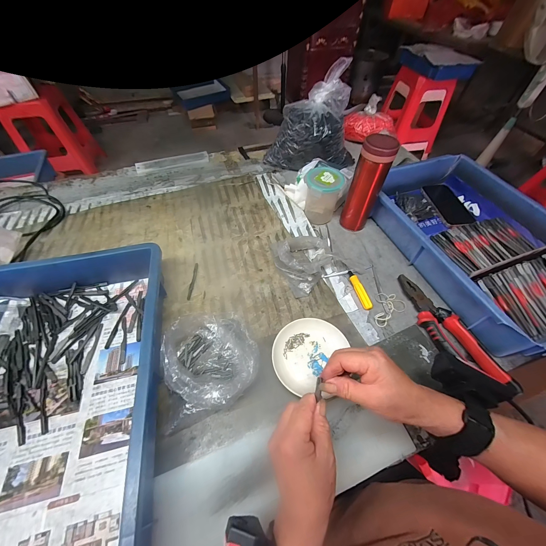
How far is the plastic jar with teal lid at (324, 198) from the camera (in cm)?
53.5
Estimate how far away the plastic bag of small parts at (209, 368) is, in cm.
35.2
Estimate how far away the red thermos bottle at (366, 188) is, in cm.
49.0
